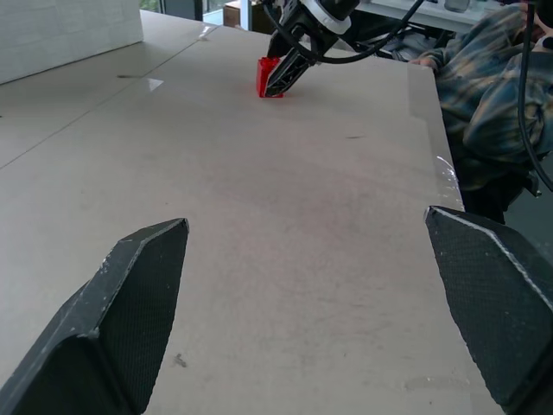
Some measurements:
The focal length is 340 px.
Depth to the surface at 9,143, please. Round it.
0.32 meters
Say the depth of the surface at 312,230. Round it.
0.26 meters
Is the surface at 67,43 farther from the camera than the surface at 13,201, or is it the other way around?
the surface at 67,43
What distance separates the surface at 312,220 from the camera? Round it.
0.27 meters
Compare the depth of the surface at 459,226 and the surface at 12,61. Which is farther?
the surface at 12,61
